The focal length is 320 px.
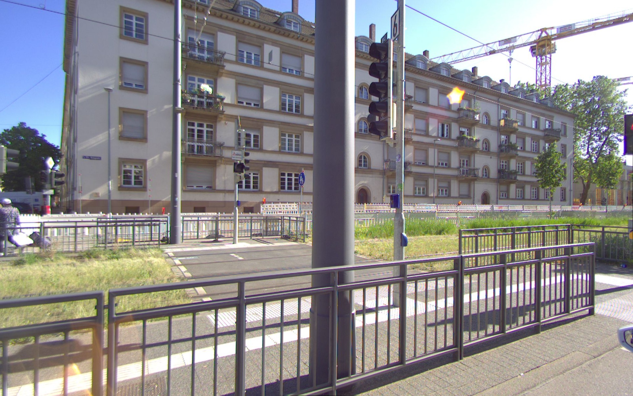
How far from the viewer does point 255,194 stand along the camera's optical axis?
84.0ft

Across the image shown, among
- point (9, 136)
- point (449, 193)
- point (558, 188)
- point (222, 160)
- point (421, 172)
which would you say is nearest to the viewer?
point (222, 160)

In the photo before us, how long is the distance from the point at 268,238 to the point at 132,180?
18062mm

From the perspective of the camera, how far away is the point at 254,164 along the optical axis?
25517 mm

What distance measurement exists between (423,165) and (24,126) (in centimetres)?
5200

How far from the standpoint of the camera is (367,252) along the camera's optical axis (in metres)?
9.75

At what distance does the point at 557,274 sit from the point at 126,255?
10.4m

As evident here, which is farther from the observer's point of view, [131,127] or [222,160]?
[222,160]

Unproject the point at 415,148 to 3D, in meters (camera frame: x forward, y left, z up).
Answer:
(34.59, -10.33, 5.34)

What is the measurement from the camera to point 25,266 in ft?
23.5

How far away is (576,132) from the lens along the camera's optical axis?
55314 mm

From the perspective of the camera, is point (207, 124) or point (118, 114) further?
point (207, 124)

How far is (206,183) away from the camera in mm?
23923

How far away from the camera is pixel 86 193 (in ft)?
66.4

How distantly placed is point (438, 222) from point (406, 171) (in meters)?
16.3

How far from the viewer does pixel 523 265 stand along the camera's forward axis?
782 cm

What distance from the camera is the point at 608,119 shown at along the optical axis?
50.7 m

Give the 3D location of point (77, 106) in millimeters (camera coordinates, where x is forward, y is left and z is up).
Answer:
(19948, 14855, 5554)

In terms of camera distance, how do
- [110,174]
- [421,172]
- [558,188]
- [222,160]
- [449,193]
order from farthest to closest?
[558,188] → [449,193] → [421,172] → [222,160] → [110,174]

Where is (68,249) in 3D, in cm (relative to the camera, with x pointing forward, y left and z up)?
(891, 686, -130)

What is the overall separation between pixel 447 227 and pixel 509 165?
3185 cm

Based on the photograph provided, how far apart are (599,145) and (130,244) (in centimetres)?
6743

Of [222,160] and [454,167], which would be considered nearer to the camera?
[222,160]
